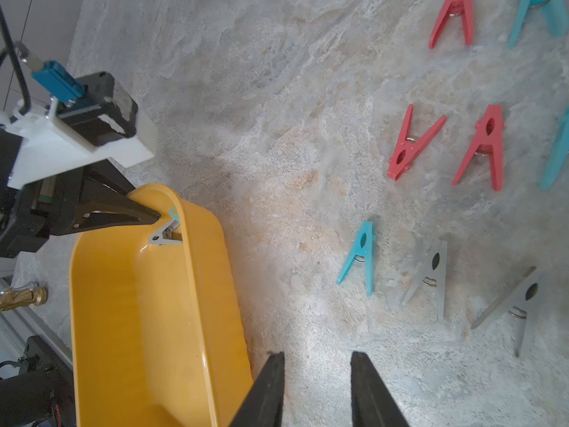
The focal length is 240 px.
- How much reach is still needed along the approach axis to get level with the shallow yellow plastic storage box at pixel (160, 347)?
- 12.4 centimeters
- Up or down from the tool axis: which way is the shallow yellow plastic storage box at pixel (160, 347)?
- down
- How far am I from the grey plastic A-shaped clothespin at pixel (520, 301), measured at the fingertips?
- 14.0 centimeters
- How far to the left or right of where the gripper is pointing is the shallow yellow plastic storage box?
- left by 18.3 centimeters
